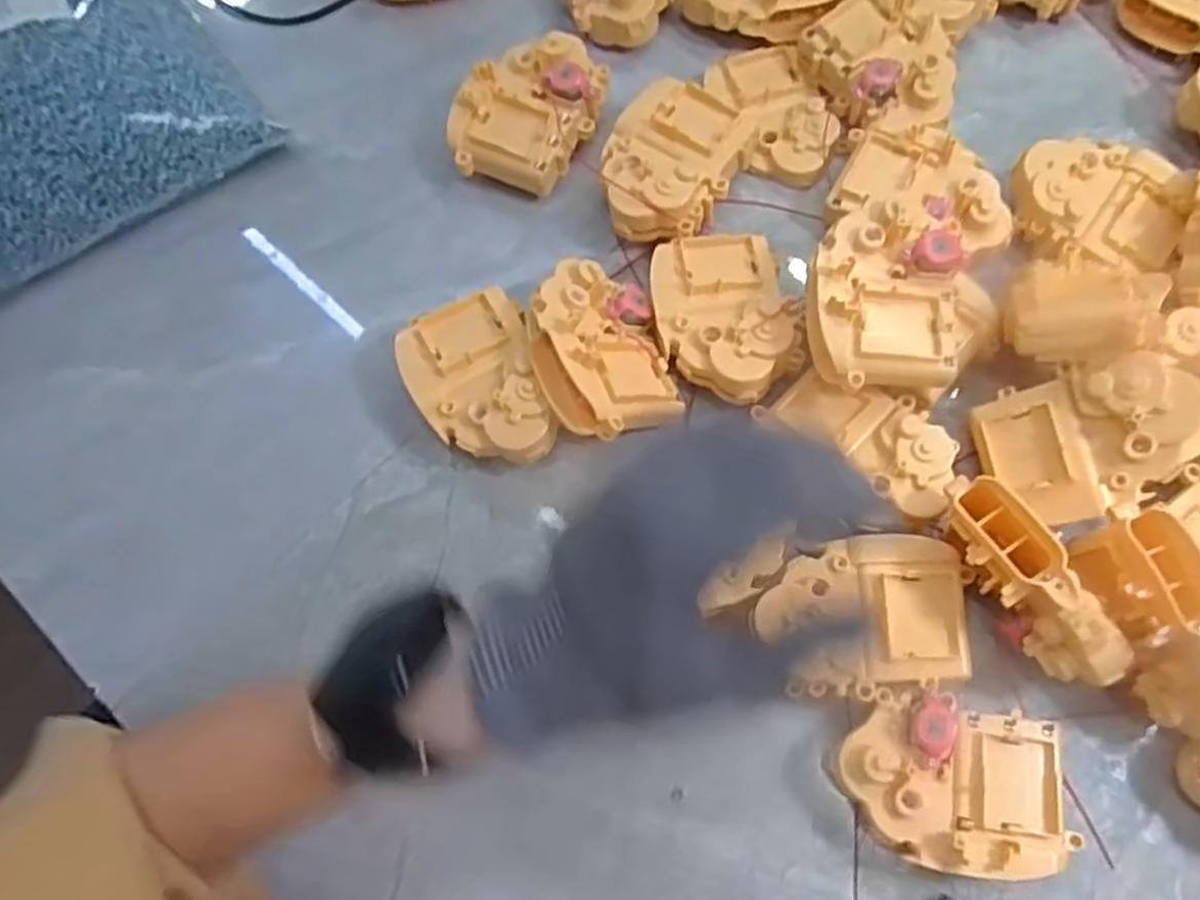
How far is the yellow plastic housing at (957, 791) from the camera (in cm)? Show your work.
Opposite edges: (830, 767), (1082, 840)
Physical size ≈ 11.8 cm
Size in the image = √((1082 − 830)² + (840 − 767)²) = 262 px
Focal length ≈ 760 px
Depth = focal length × physical size / size in the image = 760 × 11.8 / 262 = 34.2 cm
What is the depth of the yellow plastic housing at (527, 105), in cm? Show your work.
Opposite edges: (560, 32), (511, 188)
Physical size ≈ 9.7 cm
Size in the image = √((560 − 511)² + (188 − 32)²) = 164 px
Depth = focal length × physical size / size in the image = 760 × 9.7 / 164 = 45.0 cm
